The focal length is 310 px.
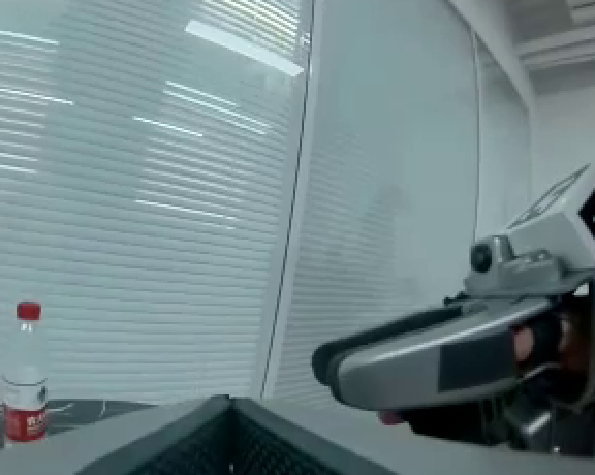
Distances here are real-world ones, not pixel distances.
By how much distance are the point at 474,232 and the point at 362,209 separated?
83.4 centimetres

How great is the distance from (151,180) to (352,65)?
27.78 inches

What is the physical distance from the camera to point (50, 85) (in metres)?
0.433

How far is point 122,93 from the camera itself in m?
0.525

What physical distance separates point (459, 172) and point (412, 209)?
0.435 m

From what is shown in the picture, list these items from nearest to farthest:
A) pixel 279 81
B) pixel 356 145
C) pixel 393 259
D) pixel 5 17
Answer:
pixel 5 17
pixel 279 81
pixel 356 145
pixel 393 259

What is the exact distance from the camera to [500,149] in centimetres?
170.2

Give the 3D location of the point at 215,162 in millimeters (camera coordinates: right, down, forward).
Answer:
(-176, -169, 659)

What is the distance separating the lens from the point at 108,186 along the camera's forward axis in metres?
0.522

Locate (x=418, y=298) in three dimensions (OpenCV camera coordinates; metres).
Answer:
(0.455, 0.223, 1.160)

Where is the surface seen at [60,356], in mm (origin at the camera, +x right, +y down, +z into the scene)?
(-448, 236, 468)

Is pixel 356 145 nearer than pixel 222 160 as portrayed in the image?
No

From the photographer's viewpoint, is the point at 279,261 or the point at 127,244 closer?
the point at 127,244

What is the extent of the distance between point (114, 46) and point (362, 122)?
703 millimetres

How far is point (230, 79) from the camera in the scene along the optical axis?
0.669m

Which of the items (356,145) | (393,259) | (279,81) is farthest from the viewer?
(393,259)

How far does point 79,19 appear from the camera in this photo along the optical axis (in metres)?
0.450

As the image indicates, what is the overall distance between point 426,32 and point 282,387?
57.79 inches

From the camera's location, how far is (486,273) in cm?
18.5

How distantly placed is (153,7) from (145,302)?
65.2 cm

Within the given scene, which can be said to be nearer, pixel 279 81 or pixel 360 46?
pixel 279 81

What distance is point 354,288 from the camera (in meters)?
0.929

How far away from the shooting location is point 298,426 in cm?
8.4
